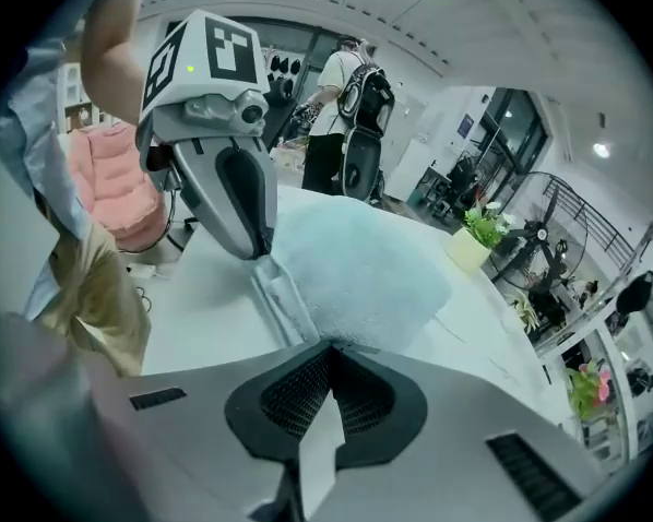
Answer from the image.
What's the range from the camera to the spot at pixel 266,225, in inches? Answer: 5.6 in
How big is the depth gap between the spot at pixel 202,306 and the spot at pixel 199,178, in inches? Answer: 1.0 in
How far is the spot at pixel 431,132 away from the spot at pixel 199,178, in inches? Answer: 133.3 in
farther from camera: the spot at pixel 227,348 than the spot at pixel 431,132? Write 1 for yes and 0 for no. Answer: 0
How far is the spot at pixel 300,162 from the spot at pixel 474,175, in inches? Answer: 134.7 in
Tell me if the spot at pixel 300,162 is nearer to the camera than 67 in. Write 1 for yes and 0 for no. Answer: 0
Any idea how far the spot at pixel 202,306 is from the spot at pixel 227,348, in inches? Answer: 1.7 in
